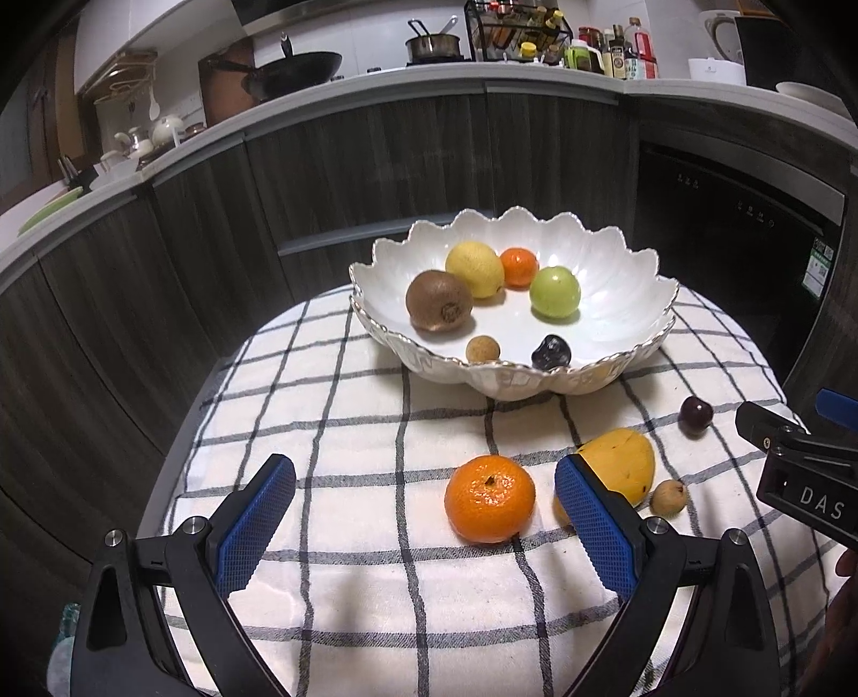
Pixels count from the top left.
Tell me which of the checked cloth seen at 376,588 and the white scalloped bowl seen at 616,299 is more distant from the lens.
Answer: The white scalloped bowl.
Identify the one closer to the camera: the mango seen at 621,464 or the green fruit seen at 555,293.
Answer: The mango.
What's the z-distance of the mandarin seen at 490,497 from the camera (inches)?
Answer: 5.8in.
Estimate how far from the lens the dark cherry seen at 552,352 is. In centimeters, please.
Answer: 23.0cm.
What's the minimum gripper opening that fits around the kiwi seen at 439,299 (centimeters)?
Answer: 5.7cm.
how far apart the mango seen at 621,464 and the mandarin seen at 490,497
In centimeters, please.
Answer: 7.4cm.
